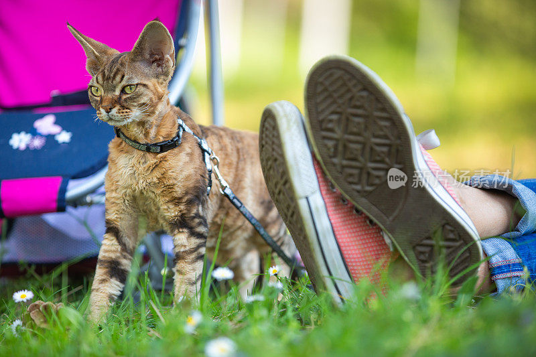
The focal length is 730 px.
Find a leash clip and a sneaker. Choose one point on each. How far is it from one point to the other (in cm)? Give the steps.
Leash clip: pixel (218, 173), depth ≈ 84.6 cm
Sneaker: pixel (385, 167), depth ≈ 71.3 cm
Gap in the image plane ≈ 17.1 cm
Depth gap = 84.6 − 71.3 = 13.3 cm
Total distance = √(gap in the image plane² + depth gap²) = √(17.1² + 13.3²) = 21.7 cm
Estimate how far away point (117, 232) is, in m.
0.816
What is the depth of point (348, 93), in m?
0.712
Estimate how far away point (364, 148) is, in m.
0.712
